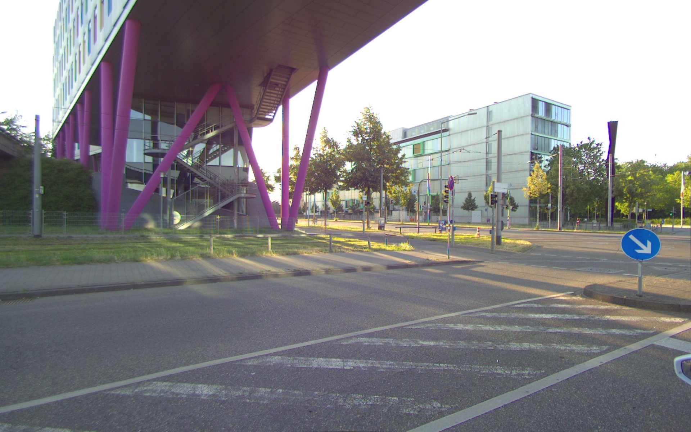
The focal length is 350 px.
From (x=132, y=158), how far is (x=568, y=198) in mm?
65307

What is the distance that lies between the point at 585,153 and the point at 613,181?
1722cm

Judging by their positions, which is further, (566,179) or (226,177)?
(566,179)

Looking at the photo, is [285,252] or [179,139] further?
[179,139]

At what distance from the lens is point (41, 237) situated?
1794 cm

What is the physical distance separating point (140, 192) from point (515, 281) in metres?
27.0

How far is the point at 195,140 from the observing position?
29591mm

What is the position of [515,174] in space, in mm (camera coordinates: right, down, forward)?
(35885, -9161, 75916)

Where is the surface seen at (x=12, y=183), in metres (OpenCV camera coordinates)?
(-26.39, -2.63, 27.84)

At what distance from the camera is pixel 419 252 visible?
14.9 meters

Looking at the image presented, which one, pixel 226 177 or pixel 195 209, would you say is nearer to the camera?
pixel 195 209

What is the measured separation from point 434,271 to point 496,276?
1.71m

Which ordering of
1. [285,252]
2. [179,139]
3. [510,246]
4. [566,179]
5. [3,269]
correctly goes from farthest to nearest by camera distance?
1. [566,179]
2. [179,139]
3. [510,246]
4. [285,252]
5. [3,269]

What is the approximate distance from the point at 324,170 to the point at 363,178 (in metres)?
12.3

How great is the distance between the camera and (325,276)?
30.8 ft

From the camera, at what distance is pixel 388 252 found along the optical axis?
14.6 metres

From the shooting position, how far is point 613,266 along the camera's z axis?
11753 millimetres

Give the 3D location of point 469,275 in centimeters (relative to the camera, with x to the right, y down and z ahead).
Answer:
(331, 149, 967)

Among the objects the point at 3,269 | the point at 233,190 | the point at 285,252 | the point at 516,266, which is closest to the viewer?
the point at 3,269

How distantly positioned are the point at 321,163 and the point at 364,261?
121ft

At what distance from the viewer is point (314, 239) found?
69.1ft

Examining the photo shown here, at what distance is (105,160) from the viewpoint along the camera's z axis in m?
25.6

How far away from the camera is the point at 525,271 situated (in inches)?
412
